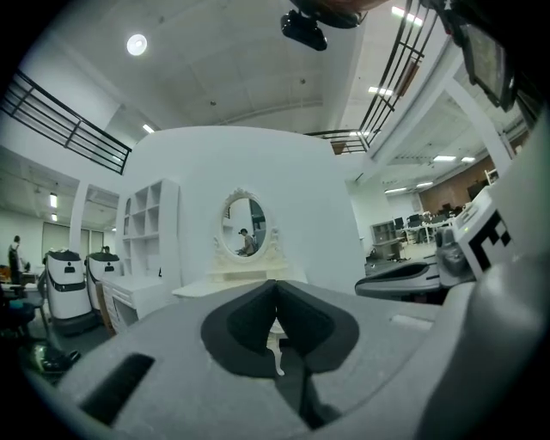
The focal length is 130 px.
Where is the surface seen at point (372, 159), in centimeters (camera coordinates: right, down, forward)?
(247.8, -152.9, 272.4)

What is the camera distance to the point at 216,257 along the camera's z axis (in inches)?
44.47

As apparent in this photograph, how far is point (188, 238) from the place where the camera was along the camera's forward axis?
1.226 meters

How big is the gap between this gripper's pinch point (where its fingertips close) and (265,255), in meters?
1.007

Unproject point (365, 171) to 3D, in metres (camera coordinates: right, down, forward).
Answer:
(2.417, -1.280, 2.996)

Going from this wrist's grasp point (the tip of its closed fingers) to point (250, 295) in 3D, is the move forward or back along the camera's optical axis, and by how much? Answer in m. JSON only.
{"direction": "back", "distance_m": 0.028}

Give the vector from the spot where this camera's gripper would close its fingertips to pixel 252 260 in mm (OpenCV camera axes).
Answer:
(-216, 313, 974)

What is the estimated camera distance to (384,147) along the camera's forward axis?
7.679 feet

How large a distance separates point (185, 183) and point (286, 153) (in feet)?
4.075

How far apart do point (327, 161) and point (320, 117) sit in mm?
4641

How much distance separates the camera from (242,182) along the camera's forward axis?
1253 millimetres

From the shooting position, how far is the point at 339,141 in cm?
309.4

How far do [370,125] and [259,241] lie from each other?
4.165 metres

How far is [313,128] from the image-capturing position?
462.1cm

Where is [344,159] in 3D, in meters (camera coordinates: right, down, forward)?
(1.729, -1.512, 2.922)

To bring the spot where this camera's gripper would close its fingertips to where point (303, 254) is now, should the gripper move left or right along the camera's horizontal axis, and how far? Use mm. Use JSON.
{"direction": "right", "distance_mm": 224}

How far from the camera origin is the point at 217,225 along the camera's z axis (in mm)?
1188

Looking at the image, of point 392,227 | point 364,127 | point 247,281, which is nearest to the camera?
point 247,281

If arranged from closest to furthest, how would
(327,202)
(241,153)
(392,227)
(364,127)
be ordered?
(327,202) < (241,153) < (364,127) < (392,227)

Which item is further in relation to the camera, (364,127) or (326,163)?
(364,127)

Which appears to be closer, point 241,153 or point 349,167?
point 241,153

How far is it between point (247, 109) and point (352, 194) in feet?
15.436

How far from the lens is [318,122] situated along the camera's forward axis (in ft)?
14.329

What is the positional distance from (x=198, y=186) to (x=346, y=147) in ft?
11.765

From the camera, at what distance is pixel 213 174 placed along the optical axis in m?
1.322

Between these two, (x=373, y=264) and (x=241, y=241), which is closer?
(x=241, y=241)

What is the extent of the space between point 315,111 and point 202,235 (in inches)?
216.73
